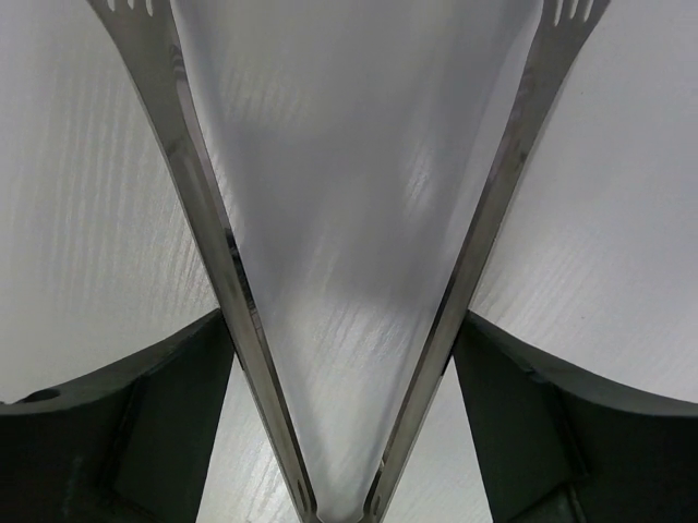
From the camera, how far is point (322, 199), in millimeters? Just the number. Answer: 133
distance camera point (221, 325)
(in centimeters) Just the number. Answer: 13.6
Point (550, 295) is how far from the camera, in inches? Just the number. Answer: 5.8
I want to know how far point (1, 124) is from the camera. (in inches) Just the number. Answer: 4.9
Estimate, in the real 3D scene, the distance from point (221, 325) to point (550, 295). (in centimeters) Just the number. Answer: 11.1
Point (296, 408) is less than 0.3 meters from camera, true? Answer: Yes
